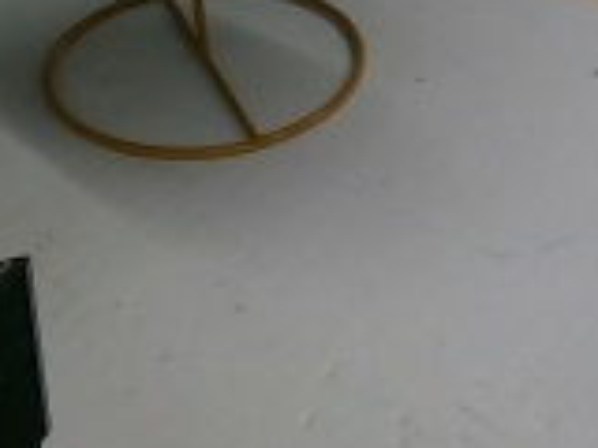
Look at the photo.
(1) Which is nearest the camera out of the spot at (x=203, y=50) and the spot at (x=244, y=207)?
Solution: The spot at (x=244, y=207)
(2) Tell which is farther away: the thin wooden stand at (x=207, y=69) or the spot at (x=46, y=207).
Solution: The thin wooden stand at (x=207, y=69)
(3) What's the range from the camera to the spot at (x=125, y=341)? A rough figure will do. Say it as you would aloud.
Solution: Two hundred seventy-seven millimetres
(4) What's the distance from my viewpoint to the spot at (x=203, y=192)? A rough figure will do. Say it as you would aloud.
Solution: Three hundred thirty-four millimetres
(5) What's the camera's distance to the spot at (x=469, y=106)? A rough figure will do. Say it as you would aloud.
Solution: Three hundred seventy-three millimetres
(6) how about the spot at (x=439, y=154), is it farther than 540 millimetres from the camera
True or false?
Solution: False
(7) How long would a straight line from the thin wooden stand at (x=207, y=69) to the spot at (x=203, y=50) be? A rough figure will do. Say it as you would aloud.
Solution: Twelve millimetres
(8) how far apart the spot at (x=125, y=341) and the spot at (x=46, y=207)
A rough figure will do. Say it as you would aloud.
Solution: Eighty-three millimetres
